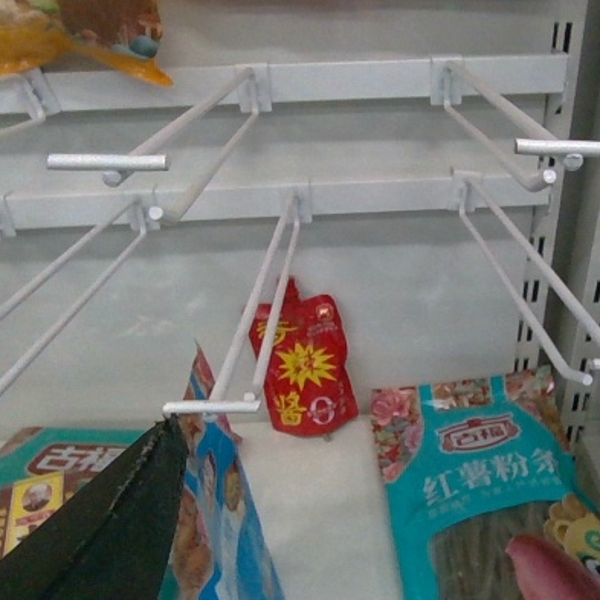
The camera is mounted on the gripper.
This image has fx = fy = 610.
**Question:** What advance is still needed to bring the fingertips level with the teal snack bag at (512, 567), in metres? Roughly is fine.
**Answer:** 0.22 m.

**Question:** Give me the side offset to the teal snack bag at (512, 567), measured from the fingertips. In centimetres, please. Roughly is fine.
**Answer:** 9 cm to the right.

